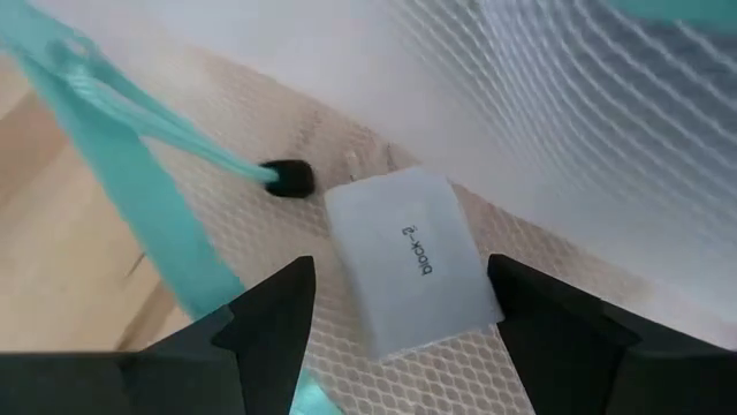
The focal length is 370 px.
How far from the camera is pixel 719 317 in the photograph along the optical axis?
112 millimetres

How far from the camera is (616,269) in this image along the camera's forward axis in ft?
0.388

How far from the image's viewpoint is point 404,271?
99 millimetres

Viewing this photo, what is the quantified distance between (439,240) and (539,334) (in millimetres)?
34

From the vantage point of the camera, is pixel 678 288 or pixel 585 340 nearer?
pixel 585 340

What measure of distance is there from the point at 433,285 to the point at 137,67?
141 millimetres

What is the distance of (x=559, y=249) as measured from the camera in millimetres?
120

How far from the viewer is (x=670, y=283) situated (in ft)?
0.376

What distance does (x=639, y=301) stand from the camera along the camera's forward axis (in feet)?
0.370

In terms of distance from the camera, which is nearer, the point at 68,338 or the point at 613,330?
the point at 613,330

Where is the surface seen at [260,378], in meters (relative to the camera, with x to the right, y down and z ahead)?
(-0.019, 0.030, 0.066)

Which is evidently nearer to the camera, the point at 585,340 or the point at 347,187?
the point at 585,340

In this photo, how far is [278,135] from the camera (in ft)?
0.442

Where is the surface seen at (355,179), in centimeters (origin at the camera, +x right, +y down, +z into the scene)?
(-0.5, -1.0, 12.7)

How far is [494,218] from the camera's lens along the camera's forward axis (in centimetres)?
12.4

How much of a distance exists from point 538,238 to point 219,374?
104 millimetres

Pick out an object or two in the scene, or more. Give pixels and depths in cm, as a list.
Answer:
- black bead (289,176): 12.1 cm
- small white tag (415,259): 10.0 cm
